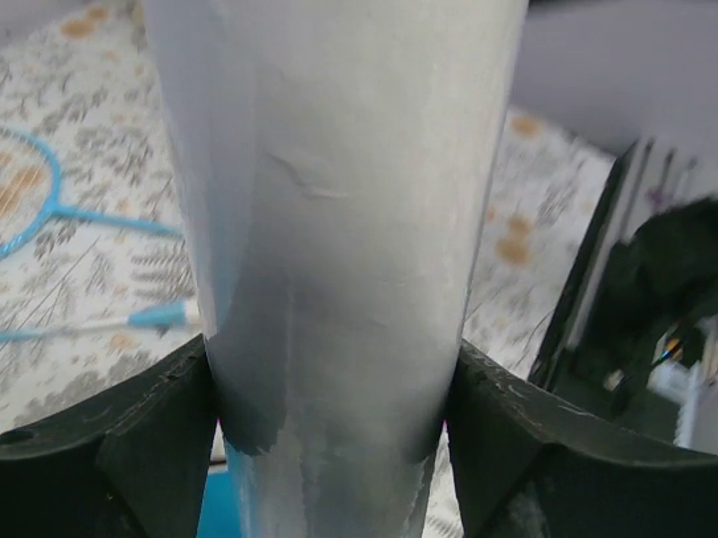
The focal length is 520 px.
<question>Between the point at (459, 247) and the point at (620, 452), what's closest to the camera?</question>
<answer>The point at (620, 452)</answer>
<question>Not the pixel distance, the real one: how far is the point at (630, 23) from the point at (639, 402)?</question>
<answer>Around 44.4 centimeters</answer>
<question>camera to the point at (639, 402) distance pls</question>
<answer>Around 48.8 centimeters</answer>
